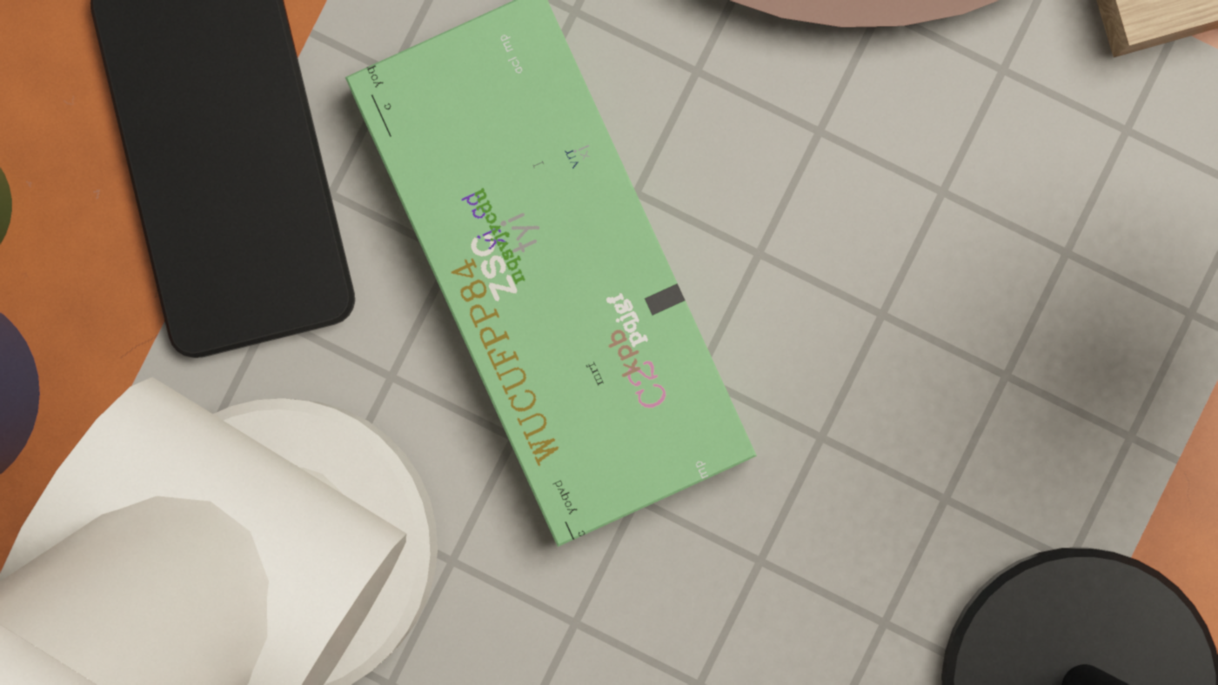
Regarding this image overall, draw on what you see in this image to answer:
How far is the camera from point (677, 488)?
0.743m

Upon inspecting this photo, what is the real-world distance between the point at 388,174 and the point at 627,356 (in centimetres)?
11.6

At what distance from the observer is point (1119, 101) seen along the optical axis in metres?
0.769

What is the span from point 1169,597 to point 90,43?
0.451 m

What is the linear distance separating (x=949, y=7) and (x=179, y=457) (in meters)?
0.336

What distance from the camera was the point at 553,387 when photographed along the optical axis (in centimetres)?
74.5

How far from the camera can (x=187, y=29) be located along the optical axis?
768 millimetres

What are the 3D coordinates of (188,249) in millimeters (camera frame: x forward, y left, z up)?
(765, 157, 35)

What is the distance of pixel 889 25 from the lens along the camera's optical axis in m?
0.752

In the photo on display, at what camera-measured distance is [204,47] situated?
0.768 meters

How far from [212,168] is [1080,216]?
12.80 inches

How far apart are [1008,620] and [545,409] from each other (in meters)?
0.186

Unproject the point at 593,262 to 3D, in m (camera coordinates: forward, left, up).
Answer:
(0.747, 0.006, 0.029)

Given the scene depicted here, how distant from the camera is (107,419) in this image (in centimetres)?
58.6

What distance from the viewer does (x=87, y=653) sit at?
473 millimetres

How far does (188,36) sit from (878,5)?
257 mm

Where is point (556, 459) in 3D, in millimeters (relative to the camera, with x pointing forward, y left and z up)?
(744, 19, -42)

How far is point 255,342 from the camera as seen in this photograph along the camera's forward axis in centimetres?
76.4
